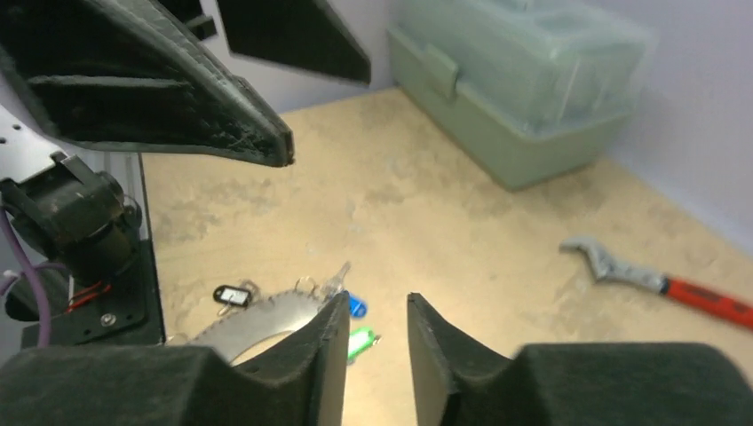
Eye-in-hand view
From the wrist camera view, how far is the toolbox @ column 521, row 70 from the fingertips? roughly 43.7 cm
